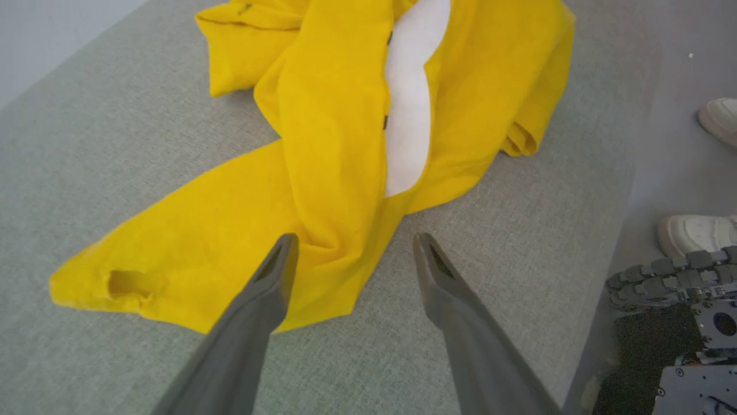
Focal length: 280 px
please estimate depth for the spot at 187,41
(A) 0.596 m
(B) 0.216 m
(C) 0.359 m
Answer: (B)
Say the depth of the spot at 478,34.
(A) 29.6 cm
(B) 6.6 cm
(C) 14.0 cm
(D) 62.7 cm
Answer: (C)
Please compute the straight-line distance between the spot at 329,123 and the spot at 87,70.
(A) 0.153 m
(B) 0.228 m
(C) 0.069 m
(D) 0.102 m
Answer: (B)
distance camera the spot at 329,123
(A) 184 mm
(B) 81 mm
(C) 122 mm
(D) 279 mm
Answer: (C)
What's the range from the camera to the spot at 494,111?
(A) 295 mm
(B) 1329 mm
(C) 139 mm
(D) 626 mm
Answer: (C)
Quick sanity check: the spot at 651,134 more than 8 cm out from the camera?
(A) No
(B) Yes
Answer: (B)
